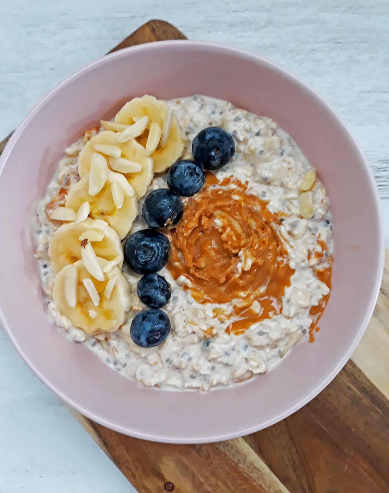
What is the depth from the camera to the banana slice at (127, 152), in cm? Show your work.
Edges: (82, 149), (153, 175)
True size across the view ≈ 3.1 cm
Apparent size = √((153 - 82)² + (175 - 149)²) = 76 px
Focal length ≈ 810 px
Distance from the camera = focal length × true size / apparent size = 810 × 3.1 / 76 = 33.0 cm
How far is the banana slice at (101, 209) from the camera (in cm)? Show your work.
Edges: (72, 185), (133, 221)
True size across the view ≈ 2.9 cm
Apparent size = √((133 - 72)² + (221 - 185)²) = 71 px
Distance from the camera = focal length × true size / apparent size = 810 × 2.9 / 71 = 33.1 cm
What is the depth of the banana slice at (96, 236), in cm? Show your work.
Edges: (48, 250), (120, 240)
True size across the view ≈ 2.9 cm
Apparent size = √((120 - 48)² + (250 - 240)²) = 73 px
Distance from the camera = focal length × true size / apparent size = 810 × 2.9 / 73 = 32.2 cm
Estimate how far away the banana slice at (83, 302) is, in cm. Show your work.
Edges: (52, 296), (129, 296)
True size across the view ≈ 3.1 cm
Apparent size = 129 - 52 = 77 px
Distance from the camera = focal length × true size / apparent size = 810 × 3.1 / 77 = 32.6 cm
